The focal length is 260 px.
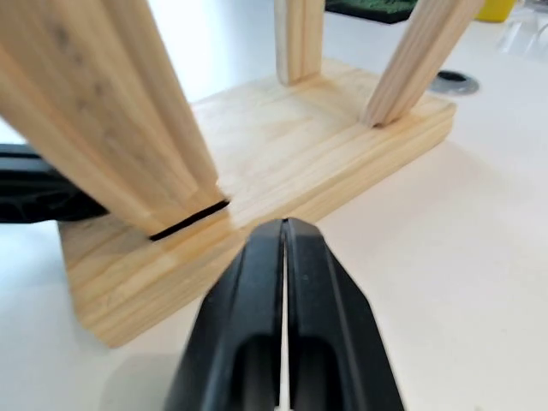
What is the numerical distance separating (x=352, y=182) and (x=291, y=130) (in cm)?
5.4

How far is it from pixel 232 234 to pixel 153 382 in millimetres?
66

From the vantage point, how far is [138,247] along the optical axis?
0.378ft

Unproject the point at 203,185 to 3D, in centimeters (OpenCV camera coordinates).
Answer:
(-3.2, -1.4, 11.1)

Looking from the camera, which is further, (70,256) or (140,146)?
(70,256)

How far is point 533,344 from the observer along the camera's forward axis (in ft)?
0.342

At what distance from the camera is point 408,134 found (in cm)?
16.6

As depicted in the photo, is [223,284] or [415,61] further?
[415,61]

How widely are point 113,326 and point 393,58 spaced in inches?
7.37

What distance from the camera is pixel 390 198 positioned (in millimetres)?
163

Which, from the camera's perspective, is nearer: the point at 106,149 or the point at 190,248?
the point at 106,149

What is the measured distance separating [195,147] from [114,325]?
7.7 cm

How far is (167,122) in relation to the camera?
0.082 meters

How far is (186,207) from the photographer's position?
4.44 inches

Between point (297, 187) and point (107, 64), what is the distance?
91mm

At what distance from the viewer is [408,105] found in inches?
6.69

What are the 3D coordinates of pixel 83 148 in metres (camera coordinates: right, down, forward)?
(-0.054, -0.019, 0.072)

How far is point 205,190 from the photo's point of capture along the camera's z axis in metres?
0.114

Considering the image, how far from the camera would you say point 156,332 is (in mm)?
115

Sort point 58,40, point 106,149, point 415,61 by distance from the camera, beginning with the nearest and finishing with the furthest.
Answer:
point 58,40
point 106,149
point 415,61

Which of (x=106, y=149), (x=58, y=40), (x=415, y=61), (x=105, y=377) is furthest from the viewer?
(x=415, y=61)

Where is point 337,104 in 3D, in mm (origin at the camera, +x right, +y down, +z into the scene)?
(43, -82, 190)

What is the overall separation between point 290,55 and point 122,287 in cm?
19.7
